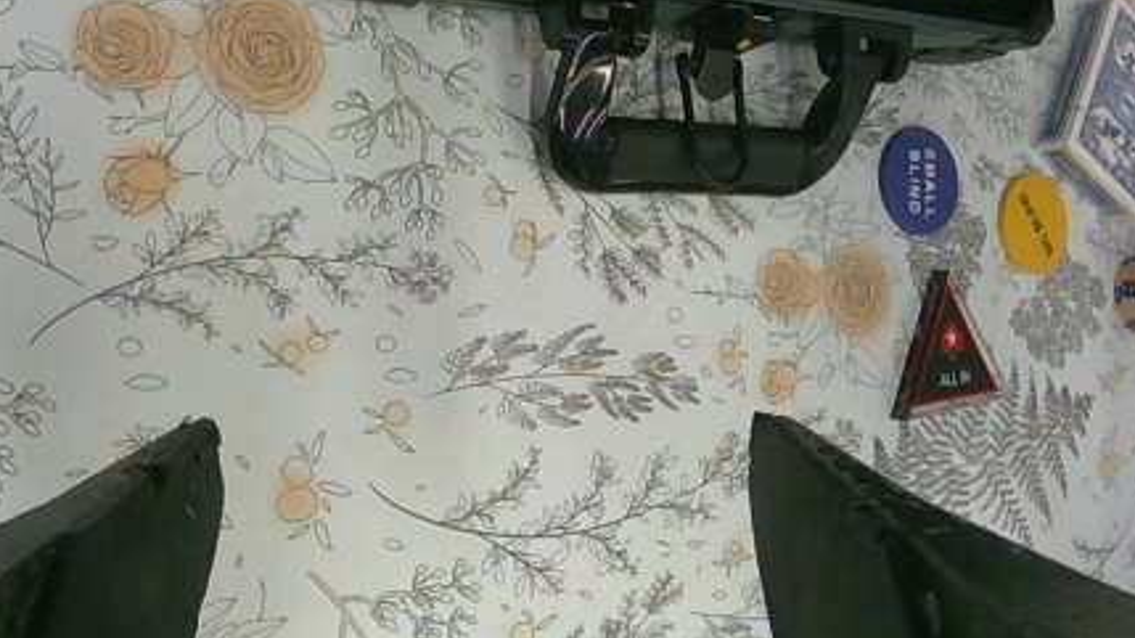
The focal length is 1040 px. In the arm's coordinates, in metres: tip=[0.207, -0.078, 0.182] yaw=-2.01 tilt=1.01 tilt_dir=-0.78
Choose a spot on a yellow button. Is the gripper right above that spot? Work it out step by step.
Yellow button: at (1035, 213)
Where the gripper would land: (203, 407)
Error right in the picture ≈ 0.390 m
Error up in the picture ≈ 0.085 m
Picture right, in the arm's axes = (cos(yaw), sin(yaw)) = (cos(-2.01), sin(-2.01)) = (-0.425, -0.905)
Picture up, in the arm's axes = (-sin(yaw), cos(yaw)) = (0.905, -0.425)
Move = error right × picture right + error up × picture up = 0.390 × (-0.425, -0.905) + 0.085 × (0.905, -0.425) = (-0.089, -0.389) m
Target = tip + move = (0.207, -0.078) + (-0.089, -0.389) = (0.118, -0.467) m
Length of the move = √((-0.089)² + (-0.389)²) = 0.399 m
Lined up (within 0.02 m)? 0.399 ≥ 0.02, so no
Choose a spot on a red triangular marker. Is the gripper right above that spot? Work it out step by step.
Red triangular marker: at (945, 371)
Where the gripper would land: (203, 407)
Error right in the picture ≈ 0.318 m
Error up in the picture ≈ 0.009 m
Picture right, in the arm's axes = (cos(yaw), sin(yaw)) = (cos(-2.01), sin(-2.01)) = (-0.425, -0.905)
Picture up, in the arm's axes = (-sin(yaw), cos(yaw)) = (0.905, -0.425)
Move = error right × picture right + error up × picture up = 0.318 × (-0.425, -0.905) + 0.009 × (0.905, -0.425) = (-0.127, -0.292) m
Target = tip + move = (0.207, -0.078) + (-0.127, -0.292) = (0.080, -0.370) m
Length of the move = √((-0.127)² + (-0.292)²) = 0.318 m
Lined up (within 0.02 m)? 0.318 ≥ 0.02, so no
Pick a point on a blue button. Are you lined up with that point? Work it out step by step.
Blue button: at (916, 168)
Where the gripper would land: (203, 407)
Error right in the picture ≈ 0.306 m
Error up in the picture ≈ 0.099 m
Picture right, in the arm's axes = (cos(yaw), sin(yaw)) = (cos(-2.01), sin(-2.01)) = (-0.425, -0.905)
Picture up, in the arm's axes = (-sin(yaw), cos(yaw)) = (0.905, -0.425)
Move = error right × picture right + error up × picture up = 0.306 × (-0.425, -0.905) + 0.099 × (0.905, -0.425) = (-0.040, -0.319) m
Target = tip + move = (0.207, -0.078) + (-0.040, -0.319) = (0.167, -0.397) m
Length of the move = √((-0.040)² + (-0.319)²) = 0.321 m
Lined up (within 0.02 m)? 0.321 ≥ 0.02, so no
